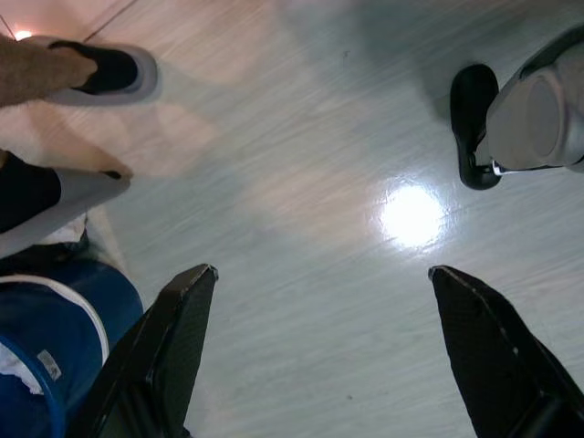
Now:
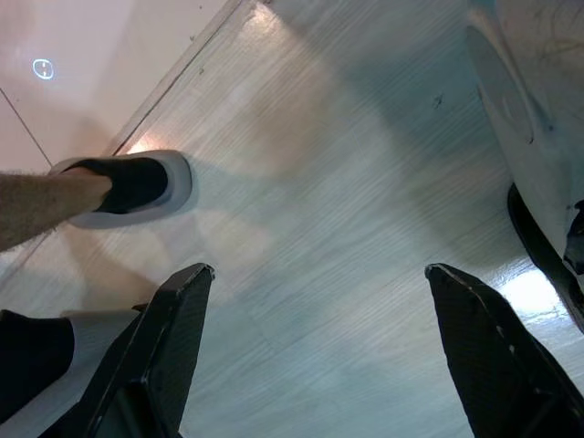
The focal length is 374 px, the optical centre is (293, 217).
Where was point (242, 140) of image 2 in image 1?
[203, 52]
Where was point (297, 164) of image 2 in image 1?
[244, 80]
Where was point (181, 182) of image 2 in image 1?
[148, 77]
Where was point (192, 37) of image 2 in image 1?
out of view
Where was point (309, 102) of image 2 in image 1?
[259, 34]
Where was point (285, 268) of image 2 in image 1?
[224, 157]
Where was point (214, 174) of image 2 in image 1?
[177, 75]
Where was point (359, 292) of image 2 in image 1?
[275, 180]
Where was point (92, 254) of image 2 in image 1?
[56, 125]
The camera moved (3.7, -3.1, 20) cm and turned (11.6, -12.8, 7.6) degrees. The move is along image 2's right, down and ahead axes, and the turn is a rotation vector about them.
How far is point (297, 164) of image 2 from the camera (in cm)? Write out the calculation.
Same point in image 1: (244, 80)
Lens distortion: small
Corrected for the turn = (244, 80) rotated by (-11.6, 12.8, -7.6) degrees = (316, 164)
Parallax in x = 316 - 297 = 19 px
Pixels from centre = 316 - 293 = 23 px
Depth = (focal length * move right - pixels from centre * move ahead) / parallax = (374 * 3.7 - 23 * 20) / 19 = (1383.8 - 460) / 19 = 923.8 / 19 = 48.6 cm
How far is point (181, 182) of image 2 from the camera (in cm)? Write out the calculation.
Same point in image 1: (148, 77)
Lens distortion: small
Corrected for the turn = (148, 77) rotated by (-11.6, 12.8, -7.6) degrees = (232, 177)
Parallax in x = 232 - 181 = 51 px
Pixels from centre = 232 - 293 = -61 px
Depth = (focal length * move right - pixels from centre * move ahead) / parallax = (374 * 3.7 - (-61) * 20) / 51 = (1383.8 - (-1220)) / 51 = 2603.8 / 51 = 51.1 cm
